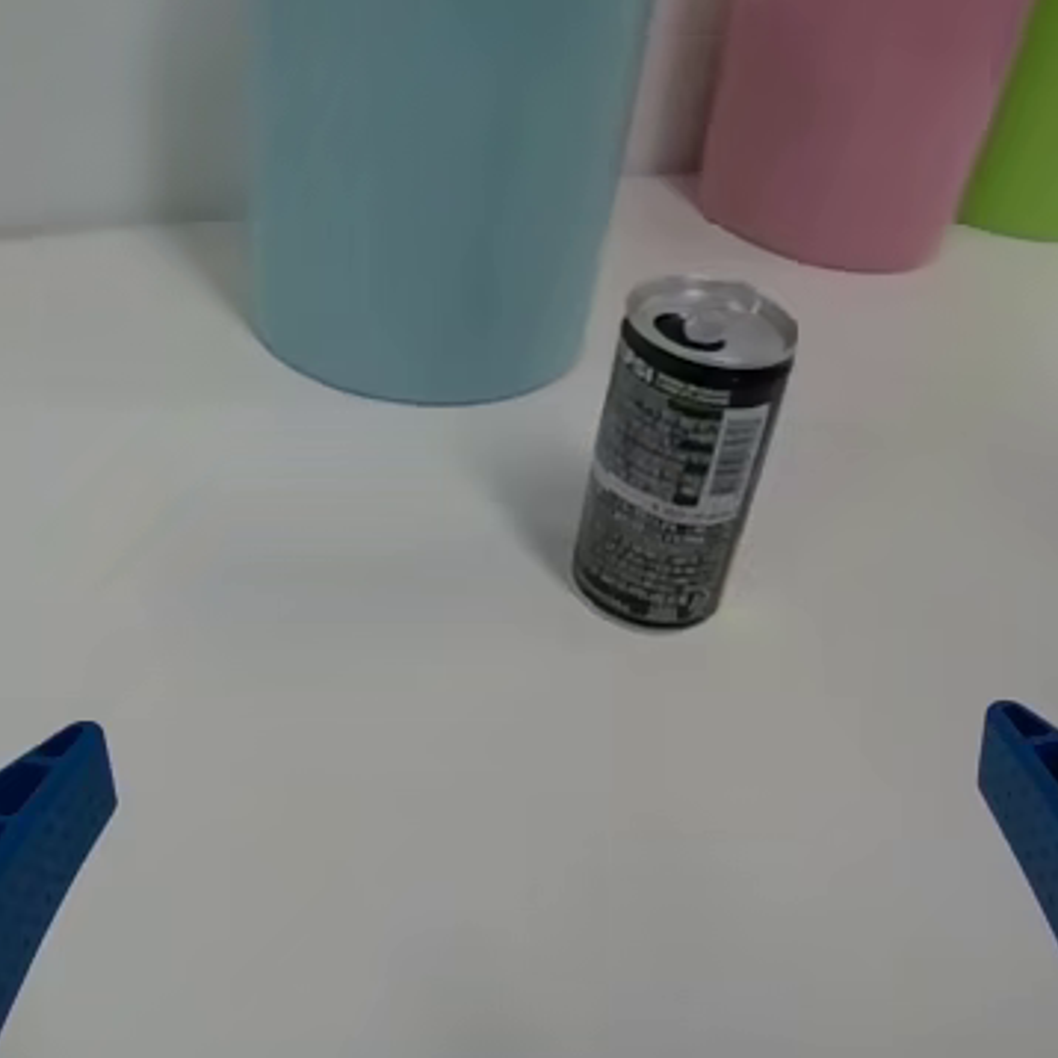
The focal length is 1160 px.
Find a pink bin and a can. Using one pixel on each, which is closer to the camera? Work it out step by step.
Pink bin: at (879, 4), depth ≈ 57.2 cm
Can: at (693, 403), depth ≈ 33.1 cm
Depths: 33.1 < 57.2
Answer: can
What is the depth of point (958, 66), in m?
0.588
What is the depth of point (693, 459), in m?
0.340
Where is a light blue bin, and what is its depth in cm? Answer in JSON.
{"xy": [450, 16], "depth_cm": 38.5}
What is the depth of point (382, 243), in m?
0.434
